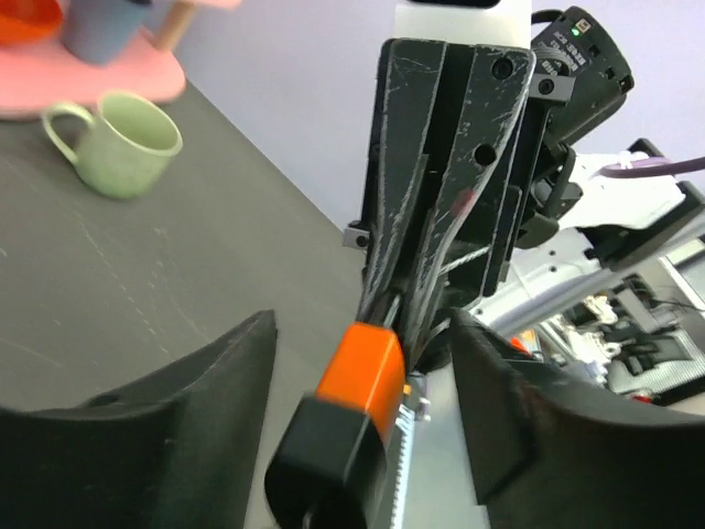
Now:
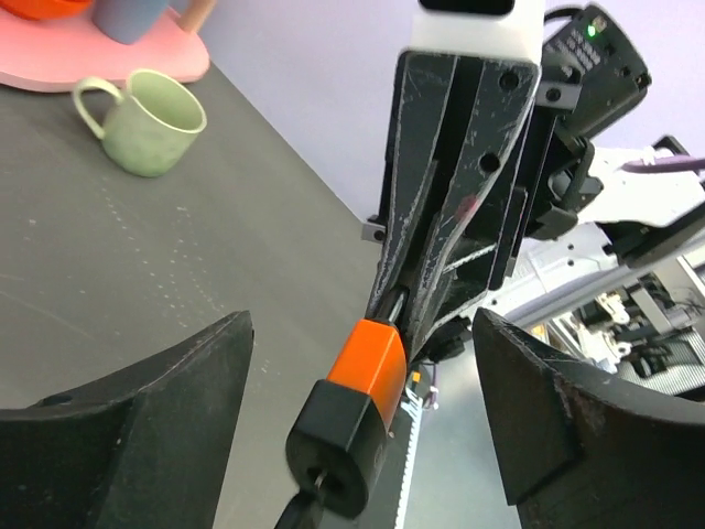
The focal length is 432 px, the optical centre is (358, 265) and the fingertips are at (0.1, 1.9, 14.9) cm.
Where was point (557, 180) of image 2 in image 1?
[539, 187]
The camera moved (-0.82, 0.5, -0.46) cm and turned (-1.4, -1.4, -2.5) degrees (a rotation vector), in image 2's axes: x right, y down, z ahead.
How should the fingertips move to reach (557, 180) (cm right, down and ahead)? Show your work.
Same point in image 1: (539, 187)
Lens distortion: small
Without the rotation = (539, 187) rotated by (1.4, 1.4, 2.5) degrees = (556, 183)
Parallax in y = 183 − 180 = 3 px, too small to triangulate
Depth by eye ≈ 29.4 cm
Right of the camera ≈ 13.7 cm
Down from the camera ≈ -5.8 cm
From the fingertips = (right, down, depth) − fingertips = (13.7, -5.8, 29.4) − (0.1, 1.9, 14.9) = (13.6, -7.7, 14.5) cm
Would the fingertips close on that exact spot? no
